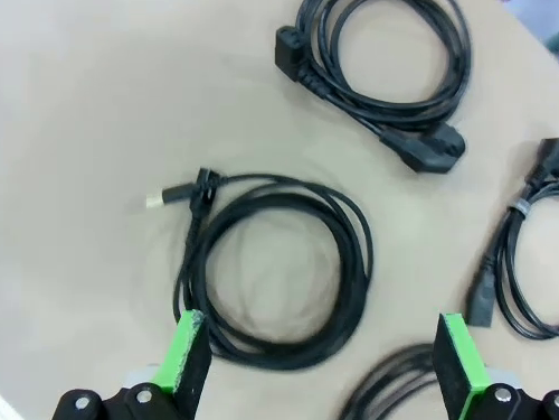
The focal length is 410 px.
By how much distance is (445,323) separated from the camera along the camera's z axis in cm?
12.0

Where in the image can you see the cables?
[273,268]

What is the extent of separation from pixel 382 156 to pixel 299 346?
0.518 feet

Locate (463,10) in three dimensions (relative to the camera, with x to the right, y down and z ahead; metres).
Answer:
(0.175, -0.195, 0.330)

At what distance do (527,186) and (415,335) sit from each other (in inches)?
6.38

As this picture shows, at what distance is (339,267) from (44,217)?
0.23m

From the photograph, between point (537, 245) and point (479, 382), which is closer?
point (479, 382)

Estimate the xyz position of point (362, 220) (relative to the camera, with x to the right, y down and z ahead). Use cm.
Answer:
(5.8, 0.7, 27.7)

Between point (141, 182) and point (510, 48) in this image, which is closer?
point (141, 182)

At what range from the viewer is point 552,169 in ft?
0.98

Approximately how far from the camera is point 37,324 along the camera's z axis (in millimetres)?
272

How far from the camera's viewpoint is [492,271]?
0.966ft

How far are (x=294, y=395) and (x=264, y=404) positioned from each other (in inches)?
0.94

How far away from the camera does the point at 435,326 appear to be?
297mm

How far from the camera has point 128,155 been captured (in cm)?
29.1

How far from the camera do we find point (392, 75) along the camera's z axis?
315 mm

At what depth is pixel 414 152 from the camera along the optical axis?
0.29 m

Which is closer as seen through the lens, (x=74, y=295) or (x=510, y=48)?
(x=74, y=295)
